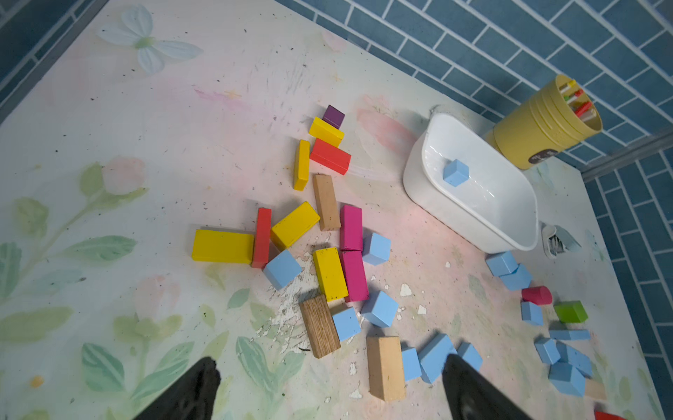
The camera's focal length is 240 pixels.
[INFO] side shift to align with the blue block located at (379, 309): right: 6cm
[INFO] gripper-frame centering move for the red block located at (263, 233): left: 7cm, down: 4cm
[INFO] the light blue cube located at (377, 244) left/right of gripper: right
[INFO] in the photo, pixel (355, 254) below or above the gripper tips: above
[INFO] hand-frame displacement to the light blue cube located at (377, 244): right: 6cm, down: 7cm, forward: 20cm
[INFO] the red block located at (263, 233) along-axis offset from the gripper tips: 16cm
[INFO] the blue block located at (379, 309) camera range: 28cm
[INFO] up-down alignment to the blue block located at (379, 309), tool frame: down: 12cm
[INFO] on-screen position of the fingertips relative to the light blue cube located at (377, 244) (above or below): below
